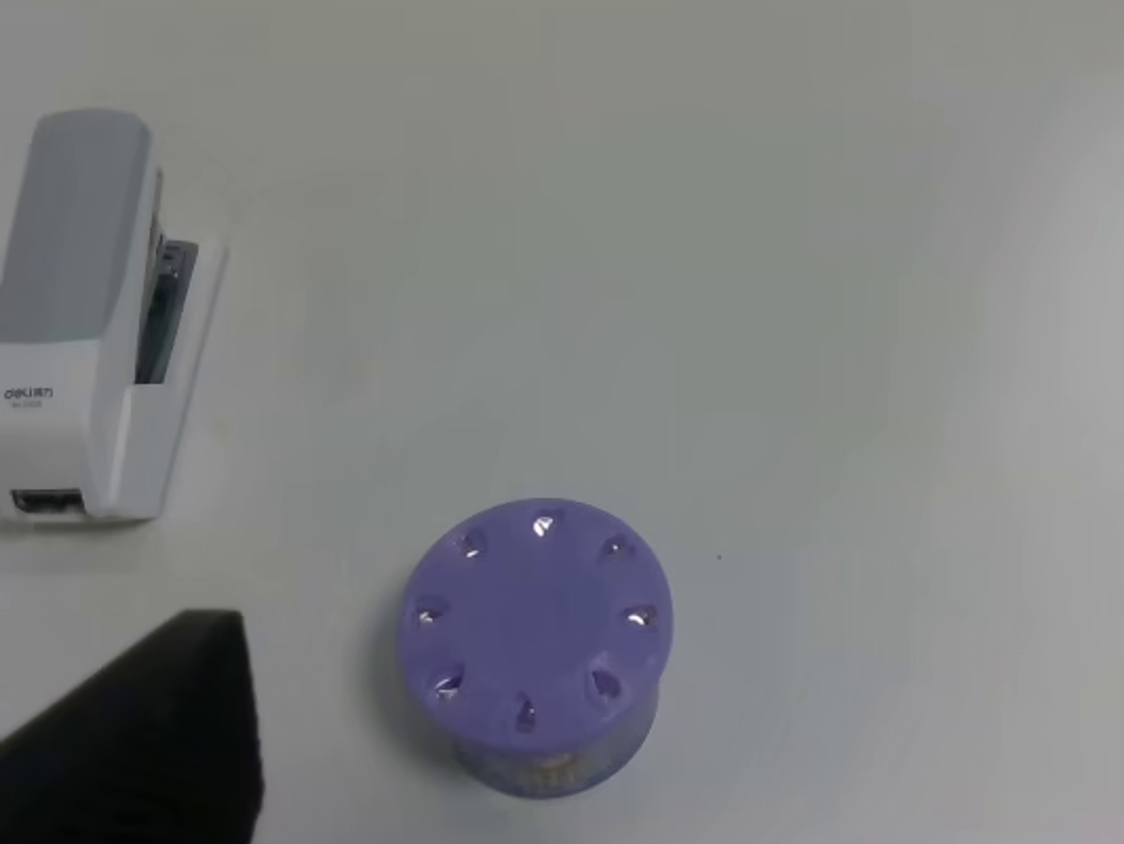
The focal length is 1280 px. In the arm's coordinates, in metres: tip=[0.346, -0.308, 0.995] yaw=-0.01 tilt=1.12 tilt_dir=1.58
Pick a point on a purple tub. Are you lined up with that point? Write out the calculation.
Purple tub: at (538, 642)
Where the gripper would land if it went straight down: below the image
Offset right in the image ≈ -0.040 m
Offset up in the image ≈ 0.120 m
Image right, in the arm's axes = (cos(yaw), sin(yaw)) = (cos(-0.01), sin(-0.01)) = (1.000, -0.010)
Image up, in the arm's axes = (-sin(yaw), cos(yaw)) = (0.010, 1.000)
Move = offset right × image right + offset up × image up = -0.040 × (1.000, -0.010) + 0.120 × (0.010, 1.000) = (-0.039, 0.120) m
Target = tip + move = (0.346, -0.308) + (-0.039, 0.120) = (0.307, -0.188) m
Distance to move = √((-0.039)² + 0.120²) = 0.126 m
Lined up (within 0.02 m)? 0.126 ≥ 0.02, so no
